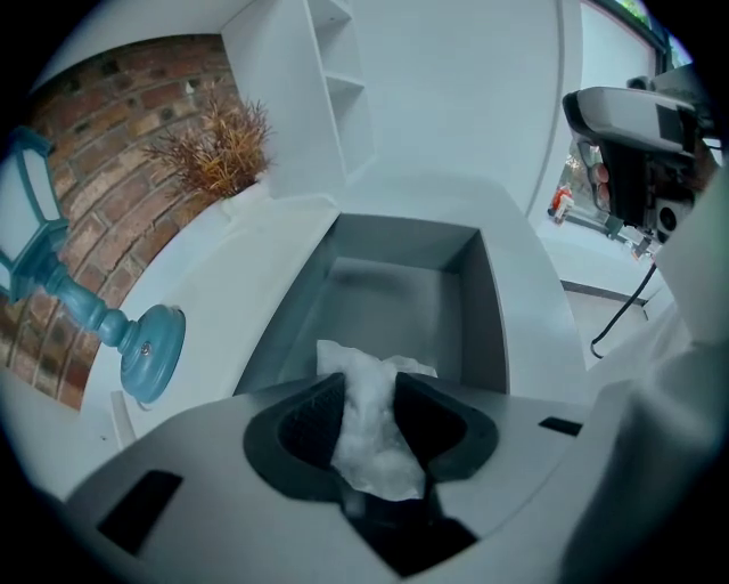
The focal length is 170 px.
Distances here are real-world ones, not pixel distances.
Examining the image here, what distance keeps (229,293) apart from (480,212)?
1.078ft

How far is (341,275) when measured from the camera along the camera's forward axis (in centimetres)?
17.6

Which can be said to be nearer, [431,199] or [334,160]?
[431,199]

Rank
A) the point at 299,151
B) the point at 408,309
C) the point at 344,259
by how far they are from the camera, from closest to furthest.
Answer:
the point at 408,309, the point at 344,259, the point at 299,151

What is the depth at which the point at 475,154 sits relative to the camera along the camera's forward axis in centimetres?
42.1

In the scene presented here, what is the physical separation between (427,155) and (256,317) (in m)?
0.664

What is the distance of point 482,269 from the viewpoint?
0.111m

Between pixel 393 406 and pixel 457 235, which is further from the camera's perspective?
pixel 457 235

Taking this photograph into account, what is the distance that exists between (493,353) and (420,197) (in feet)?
0.932

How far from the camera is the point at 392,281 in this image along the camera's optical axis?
0.543 feet

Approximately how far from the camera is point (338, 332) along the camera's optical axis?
14.2 cm

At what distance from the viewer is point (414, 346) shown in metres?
0.128

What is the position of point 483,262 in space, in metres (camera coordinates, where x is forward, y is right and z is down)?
(0.110, 0.084, -0.020)

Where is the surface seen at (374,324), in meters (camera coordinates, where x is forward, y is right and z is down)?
(0.143, 0.006, 0.029)

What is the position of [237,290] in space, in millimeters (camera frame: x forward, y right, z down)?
(95, -83, 0)

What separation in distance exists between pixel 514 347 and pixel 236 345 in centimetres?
19.1

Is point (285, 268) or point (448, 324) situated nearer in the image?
point (285, 268)

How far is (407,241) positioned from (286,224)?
10.6 centimetres

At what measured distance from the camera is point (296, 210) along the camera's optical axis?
0.470 ft

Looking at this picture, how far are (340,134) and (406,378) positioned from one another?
707 millimetres

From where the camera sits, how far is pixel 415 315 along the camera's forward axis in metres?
0.143

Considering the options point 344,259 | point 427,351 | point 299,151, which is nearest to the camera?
point 427,351

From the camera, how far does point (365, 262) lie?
0.593ft
